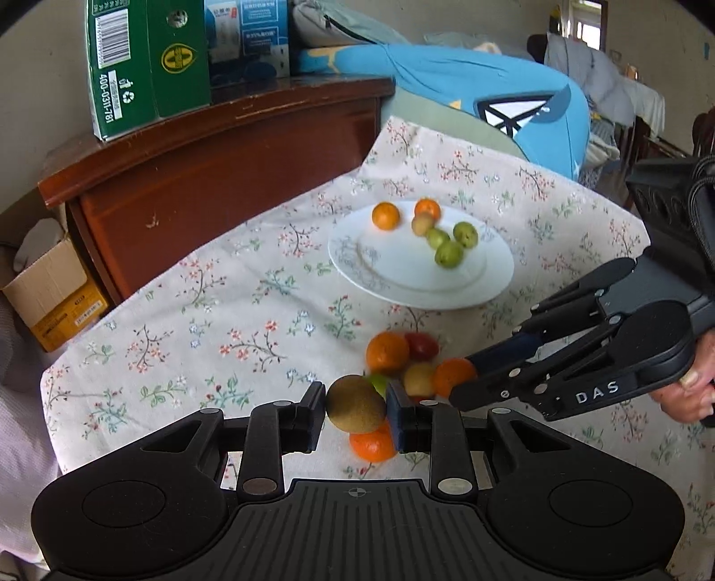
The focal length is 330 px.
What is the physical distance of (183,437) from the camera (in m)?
0.080

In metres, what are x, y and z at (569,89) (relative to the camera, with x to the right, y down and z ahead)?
(0.265, -0.277, 0.289)

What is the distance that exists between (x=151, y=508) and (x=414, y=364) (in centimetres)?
20.8

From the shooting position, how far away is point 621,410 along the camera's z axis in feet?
0.690

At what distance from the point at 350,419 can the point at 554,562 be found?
0.381 ft

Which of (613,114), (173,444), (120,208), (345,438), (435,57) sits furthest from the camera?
(613,114)

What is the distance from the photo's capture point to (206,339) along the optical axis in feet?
0.897

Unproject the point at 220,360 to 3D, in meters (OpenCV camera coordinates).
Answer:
(-0.115, 0.043, 0.259)

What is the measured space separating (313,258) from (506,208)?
28.5 centimetres

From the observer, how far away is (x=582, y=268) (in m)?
0.354

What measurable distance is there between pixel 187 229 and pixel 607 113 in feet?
6.206

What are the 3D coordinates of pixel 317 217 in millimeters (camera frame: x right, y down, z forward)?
(-52, -115, 407)

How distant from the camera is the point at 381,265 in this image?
1.122 feet

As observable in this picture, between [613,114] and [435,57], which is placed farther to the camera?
[613,114]

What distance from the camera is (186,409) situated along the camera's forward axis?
22.3cm

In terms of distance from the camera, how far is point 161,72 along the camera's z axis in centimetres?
20.2

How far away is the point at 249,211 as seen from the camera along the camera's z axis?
38.4cm

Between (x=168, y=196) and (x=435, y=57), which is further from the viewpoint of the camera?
(x=435, y=57)

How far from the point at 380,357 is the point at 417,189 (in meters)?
0.335

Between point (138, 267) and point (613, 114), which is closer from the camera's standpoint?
point (138, 267)

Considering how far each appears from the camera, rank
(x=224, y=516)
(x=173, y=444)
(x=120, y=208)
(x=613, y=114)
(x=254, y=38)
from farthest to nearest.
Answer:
(x=613, y=114) → (x=254, y=38) → (x=120, y=208) → (x=173, y=444) → (x=224, y=516)

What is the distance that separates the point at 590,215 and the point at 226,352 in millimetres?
471

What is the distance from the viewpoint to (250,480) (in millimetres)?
61
